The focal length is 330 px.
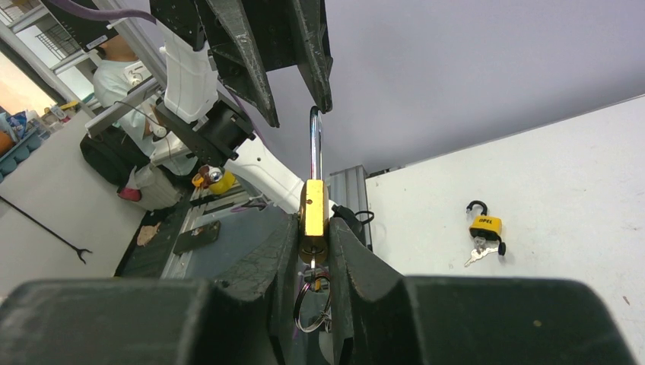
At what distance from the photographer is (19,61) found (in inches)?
91.66

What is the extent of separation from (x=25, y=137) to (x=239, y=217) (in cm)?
207.2

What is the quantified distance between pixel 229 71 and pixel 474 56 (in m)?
0.613

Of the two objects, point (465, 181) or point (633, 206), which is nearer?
point (633, 206)

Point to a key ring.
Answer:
(312,308)

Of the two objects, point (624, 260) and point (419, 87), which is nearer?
point (624, 260)

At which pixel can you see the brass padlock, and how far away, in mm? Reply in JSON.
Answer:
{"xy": [312, 213], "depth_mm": 131}

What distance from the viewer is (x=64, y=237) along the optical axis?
210.5 cm

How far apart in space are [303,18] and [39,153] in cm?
265.9

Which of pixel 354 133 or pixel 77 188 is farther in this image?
pixel 77 188

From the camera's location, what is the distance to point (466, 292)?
0.033m

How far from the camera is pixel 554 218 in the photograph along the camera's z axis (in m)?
0.564

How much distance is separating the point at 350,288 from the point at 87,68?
121.47 inches

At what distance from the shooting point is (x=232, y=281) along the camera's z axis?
0.074 m

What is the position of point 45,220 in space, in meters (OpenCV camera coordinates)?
(-1.707, 0.237, 2.025)

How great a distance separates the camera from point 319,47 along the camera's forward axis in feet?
0.556

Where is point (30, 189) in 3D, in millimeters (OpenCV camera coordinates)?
(-1777, 47, 2002)

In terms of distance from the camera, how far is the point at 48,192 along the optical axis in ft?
6.849

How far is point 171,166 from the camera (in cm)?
153.3
